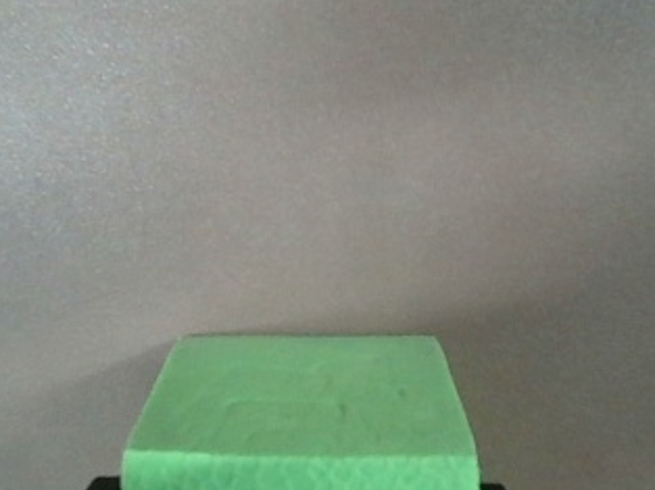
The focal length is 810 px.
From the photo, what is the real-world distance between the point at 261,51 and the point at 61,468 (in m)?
0.113

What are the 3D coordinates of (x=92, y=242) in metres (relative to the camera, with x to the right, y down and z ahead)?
(-0.054, -0.001, 0.188)

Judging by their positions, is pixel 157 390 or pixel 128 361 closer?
pixel 157 390

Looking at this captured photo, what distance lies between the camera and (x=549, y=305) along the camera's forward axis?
188mm

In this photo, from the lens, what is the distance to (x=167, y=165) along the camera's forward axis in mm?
183

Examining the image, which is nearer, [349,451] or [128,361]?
[349,451]

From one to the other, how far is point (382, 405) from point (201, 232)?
6.1 centimetres

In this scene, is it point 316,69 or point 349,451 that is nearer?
point 349,451

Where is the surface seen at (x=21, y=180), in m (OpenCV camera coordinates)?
(-0.069, -0.015, 0.185)

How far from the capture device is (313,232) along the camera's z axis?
0.185 meters

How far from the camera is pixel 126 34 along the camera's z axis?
0.177m

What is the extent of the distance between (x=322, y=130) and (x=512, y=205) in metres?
0.046

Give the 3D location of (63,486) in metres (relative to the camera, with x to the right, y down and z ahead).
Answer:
(-0.065, 0.060, 0.202)

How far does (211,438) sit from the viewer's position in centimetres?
13.9

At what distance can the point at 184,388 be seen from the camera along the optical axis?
6.28 inches

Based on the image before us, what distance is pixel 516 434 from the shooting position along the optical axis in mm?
196

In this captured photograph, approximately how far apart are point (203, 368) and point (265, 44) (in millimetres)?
71

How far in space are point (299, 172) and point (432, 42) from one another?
41 millimetres

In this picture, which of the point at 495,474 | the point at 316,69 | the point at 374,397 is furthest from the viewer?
the point at 495,474

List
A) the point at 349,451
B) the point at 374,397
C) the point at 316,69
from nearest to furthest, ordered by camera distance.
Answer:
1. the point at 349,451
2. the point at 374,397
3. the point at 316,69

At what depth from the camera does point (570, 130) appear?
179 mm

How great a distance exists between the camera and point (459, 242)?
0.185m

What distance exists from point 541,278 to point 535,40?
0.054 m
